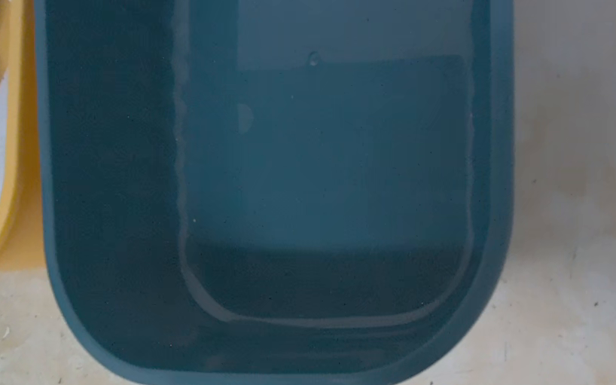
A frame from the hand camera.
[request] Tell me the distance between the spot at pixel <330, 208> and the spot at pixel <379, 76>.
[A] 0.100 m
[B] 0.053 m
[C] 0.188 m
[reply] [B] 0.053 m
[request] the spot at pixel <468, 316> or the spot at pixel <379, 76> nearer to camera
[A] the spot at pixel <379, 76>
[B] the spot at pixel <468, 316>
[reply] [B] the spot at pixel <468, 316>
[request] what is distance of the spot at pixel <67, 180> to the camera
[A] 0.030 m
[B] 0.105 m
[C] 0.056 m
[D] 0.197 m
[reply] [D] 0.197 m
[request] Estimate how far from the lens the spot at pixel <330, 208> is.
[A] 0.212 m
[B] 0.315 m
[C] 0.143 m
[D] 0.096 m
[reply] [A] 0.212 m
